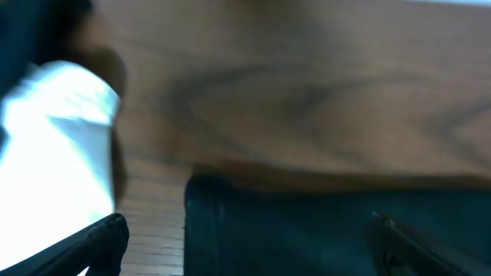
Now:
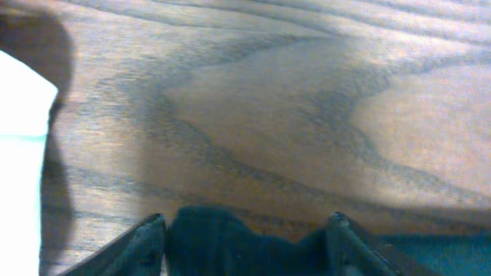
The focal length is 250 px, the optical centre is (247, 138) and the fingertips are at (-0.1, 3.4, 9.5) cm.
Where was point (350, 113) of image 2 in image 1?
[304, 113]
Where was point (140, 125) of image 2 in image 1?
[168, 120]
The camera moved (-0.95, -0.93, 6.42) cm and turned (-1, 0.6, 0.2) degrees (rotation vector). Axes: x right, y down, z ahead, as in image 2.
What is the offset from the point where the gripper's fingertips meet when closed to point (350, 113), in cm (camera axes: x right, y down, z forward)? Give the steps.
Match in image 1: (304, 113)
Lens distortion: small
Without the rotation = (304, 113) rotated by (1, -0.6, -0.2) degrees = (301, 108)
Parallax in x = 301 - 350 = -49 px
Pixels from centre = 301 - 247 = 54 px
Depth = (focal length · move right - pixels from centre · move ahead) / parallax = (250 · (-0.95) - 54 · 6.42) / (-49) = (-237.5 - 346.68) / (-49) = -584.18 / (-49) = 11.9 cm
Right of the camera = (x - centre x) · depth / focal length = (350 - 247) · 11.9 / 250 = 4.9 cm
Down from the camera = (y - centre y) · depth / focal length = (113 - 138) · 11.9 / 250 = -1.2 cm
From the fingertips = (right, down, depth) - fingertips = (4.9, -1.2, 11.9) - (-0.1, 3.4, 9.5) = (5.0, -4.6, 2.4) cm
If I closed now, would that point be between the fingertips? no
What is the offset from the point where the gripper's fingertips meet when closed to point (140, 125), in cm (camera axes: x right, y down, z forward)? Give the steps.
Match in image 1: (168, 120)
Lens distortion: small
Without the rotation = (168, 120) rotated by (1, -0.6, -0.2) degrees = (165, 116)
Parallax in x = 165 - 140 = 25 px
Pixels from centre = 165 - 247 = -82 px
Depth = (focal length · move right - pixels from centre · move ahead) / parallax = (250 · (-0.95) - (-82) · 6.42) / 25 = (-237.5 - (-526.44)) / 25 = 288.94 / 25 = 11.6 cm
Right of the camera = (x - centre x) · depth / focal length = (140 - 247) · 11.6 / 250 = -5.0 cm
Down from the camera = (y - centre y) · depth / focal length = (125 - 138) · 11.6 / 250 = -0.6 cm
From the fingertips = (right, down, depth) - fingertips = (-5.0, -0.6, 11.6) - (-0.1, 3.4, 9.5) = (-4.9, -4.0, 2.1) cm
If I closed now, would that point be between the fingertips? no
